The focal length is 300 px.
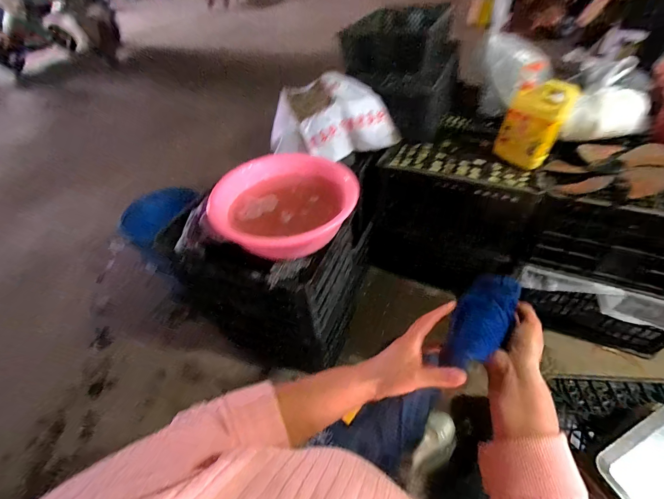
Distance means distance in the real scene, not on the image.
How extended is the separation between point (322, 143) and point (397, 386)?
0.80 meters

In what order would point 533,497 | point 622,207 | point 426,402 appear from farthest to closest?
point 622,207 → point 426,402 → point 533,497

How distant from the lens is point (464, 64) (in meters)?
1.14

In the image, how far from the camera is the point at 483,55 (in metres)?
1.10

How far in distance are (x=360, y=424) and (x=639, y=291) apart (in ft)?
3.00

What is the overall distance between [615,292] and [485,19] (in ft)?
3.25

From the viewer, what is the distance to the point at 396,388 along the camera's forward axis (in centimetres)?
35.6

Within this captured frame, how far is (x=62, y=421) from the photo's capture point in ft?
3.30

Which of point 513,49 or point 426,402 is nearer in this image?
point 426,402

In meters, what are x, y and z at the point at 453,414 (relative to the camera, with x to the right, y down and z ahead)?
(0.380, 0.513, 0.938)

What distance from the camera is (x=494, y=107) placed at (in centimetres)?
112.8

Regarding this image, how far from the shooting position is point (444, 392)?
0.96m

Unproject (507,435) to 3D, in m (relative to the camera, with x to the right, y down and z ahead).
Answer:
(0.194, 0.205, 0.332)

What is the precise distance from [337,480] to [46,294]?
0.89 metres

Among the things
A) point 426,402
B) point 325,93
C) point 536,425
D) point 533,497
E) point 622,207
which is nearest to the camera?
point 533,497

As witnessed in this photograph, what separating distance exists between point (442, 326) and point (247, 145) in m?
1.14

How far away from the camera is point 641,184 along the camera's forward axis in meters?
0.75

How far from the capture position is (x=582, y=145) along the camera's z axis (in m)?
0.92

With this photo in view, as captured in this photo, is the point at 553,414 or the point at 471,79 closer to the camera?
the point at 553,414

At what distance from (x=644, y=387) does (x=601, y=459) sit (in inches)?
12.43

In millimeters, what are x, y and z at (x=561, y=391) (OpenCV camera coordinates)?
(548, 339, 718)

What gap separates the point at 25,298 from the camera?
701mm

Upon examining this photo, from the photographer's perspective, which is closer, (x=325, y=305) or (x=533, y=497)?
(x=533, y=497)
